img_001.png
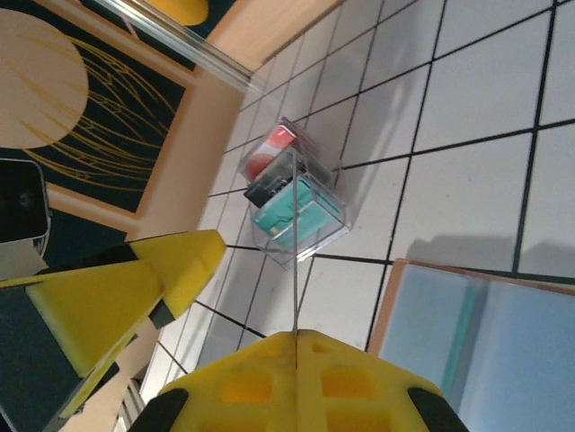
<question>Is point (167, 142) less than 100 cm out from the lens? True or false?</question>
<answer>True.</answer>
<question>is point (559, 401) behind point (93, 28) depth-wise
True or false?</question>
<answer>False.</answer>
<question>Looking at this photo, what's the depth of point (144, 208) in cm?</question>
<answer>Seen from the camera, point (144, 208) lies at a depth of 74.9 cm.</answer>
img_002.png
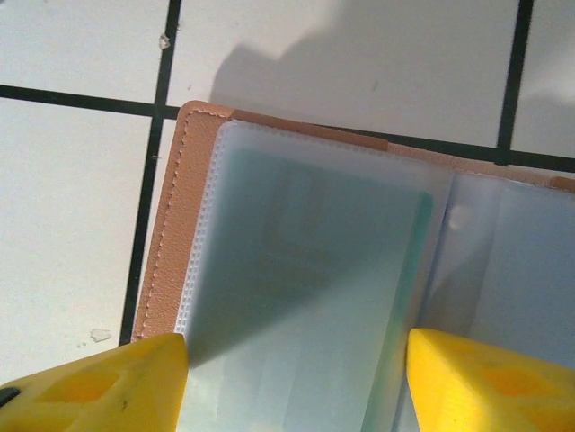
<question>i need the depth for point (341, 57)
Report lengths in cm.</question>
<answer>Looking through the camera, point (341, 57) is about 10.1 cm away.</answer>
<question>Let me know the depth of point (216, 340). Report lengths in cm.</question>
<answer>The distance from the camera to point (216, 340) is 9.5 cm.</answer>
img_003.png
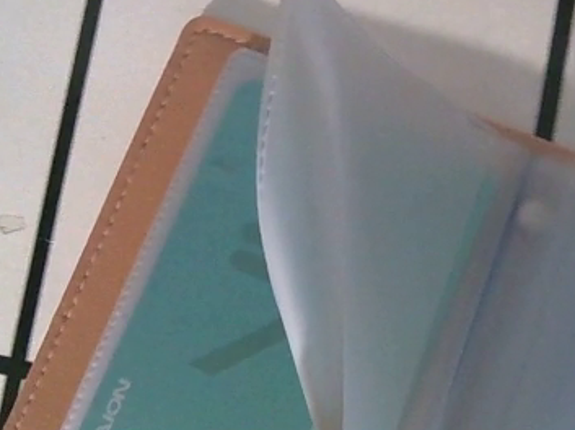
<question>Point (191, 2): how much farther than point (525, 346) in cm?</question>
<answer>The depth of point (191, 2) minus the depth of point (525, 346) comes out to 2.6 cm.</answer>
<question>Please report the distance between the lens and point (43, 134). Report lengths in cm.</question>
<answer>In camera coordinates, point (43, 134) has a depth of 14.4 cm.</answer>
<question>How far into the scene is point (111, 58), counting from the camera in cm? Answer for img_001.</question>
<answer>From the lens, point (111, 58) is about 72.5 cm away.</answer>
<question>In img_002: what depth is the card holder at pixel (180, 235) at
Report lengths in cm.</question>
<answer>Along the camera's viewing axis, the card holder at pixel (180, 235) is 10.2 cm out.</answer>
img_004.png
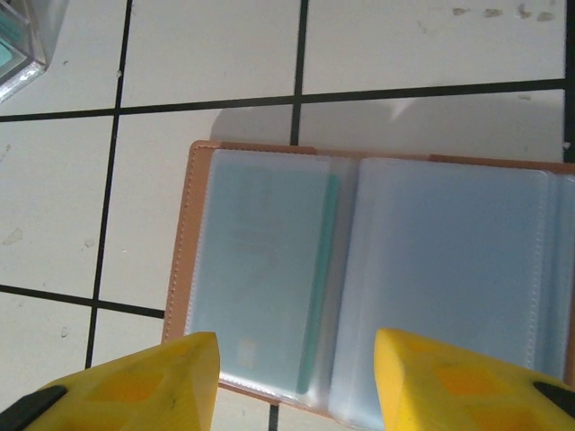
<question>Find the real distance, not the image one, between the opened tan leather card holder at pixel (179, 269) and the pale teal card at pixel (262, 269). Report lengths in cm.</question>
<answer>As the crow flies, the opened tan leather card holder at pixel (179, 269) to the pale teal card at pixel (262, 269) is 4.2 cm.</answer>
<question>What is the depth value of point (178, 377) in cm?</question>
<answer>Relative to the camera, point (178, 377) sits at a depth of 6.7 cm.</answer>
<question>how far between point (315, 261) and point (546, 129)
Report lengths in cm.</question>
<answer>A string stretched from point (315, 261) to point (546, 129) would measure 9.4 cm.</answer>
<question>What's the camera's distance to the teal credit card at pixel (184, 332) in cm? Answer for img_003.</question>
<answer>In camera coordinates, the teal credit card at pixel (184, 332) has a depth of 12.6 cm.</answer>
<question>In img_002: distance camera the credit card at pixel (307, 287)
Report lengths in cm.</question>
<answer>From the lens, the credit card at pixel (307, 287) is about 9.3 cm away.</answer>
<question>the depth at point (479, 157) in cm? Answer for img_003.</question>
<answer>The range from the camera to point (479, 157) is 12.4 cm.</answer>
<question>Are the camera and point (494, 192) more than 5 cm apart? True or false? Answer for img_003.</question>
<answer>True.</answer>
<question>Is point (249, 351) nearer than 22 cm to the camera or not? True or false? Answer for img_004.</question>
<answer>True.</answer>
